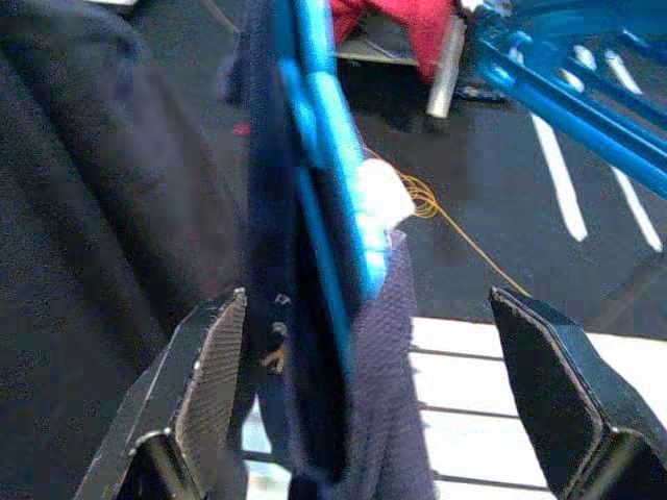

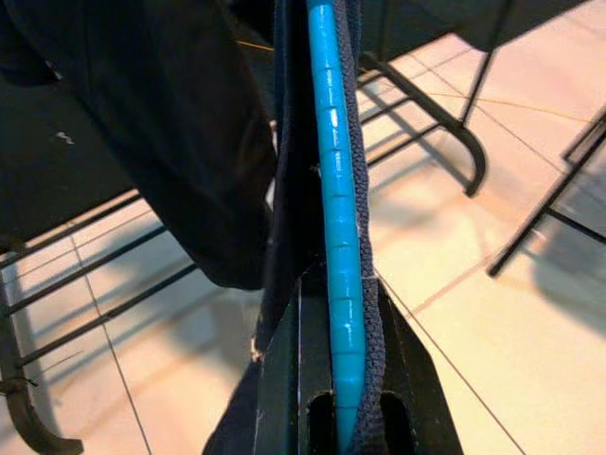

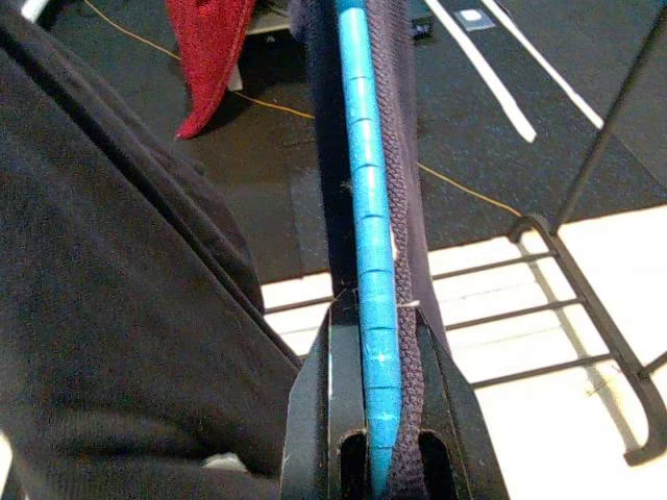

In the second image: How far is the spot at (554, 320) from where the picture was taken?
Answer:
27.1 inches
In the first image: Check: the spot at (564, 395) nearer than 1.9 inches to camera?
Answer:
No
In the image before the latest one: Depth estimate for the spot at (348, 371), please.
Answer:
2.5 inches
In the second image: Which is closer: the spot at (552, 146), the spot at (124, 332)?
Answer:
The spot at (124, 332)
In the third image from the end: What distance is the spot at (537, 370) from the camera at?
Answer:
3.3 inches
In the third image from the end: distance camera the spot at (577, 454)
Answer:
2.8 inches
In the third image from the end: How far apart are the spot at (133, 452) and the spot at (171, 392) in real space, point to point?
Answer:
0.4 inches
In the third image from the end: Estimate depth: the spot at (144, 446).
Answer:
2.5 inches
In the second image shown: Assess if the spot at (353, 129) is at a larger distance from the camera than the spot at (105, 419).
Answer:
No
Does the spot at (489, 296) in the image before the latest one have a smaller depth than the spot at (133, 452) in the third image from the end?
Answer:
No
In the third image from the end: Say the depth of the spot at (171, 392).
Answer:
2.8 inches
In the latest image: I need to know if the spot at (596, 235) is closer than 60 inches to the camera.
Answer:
Yes
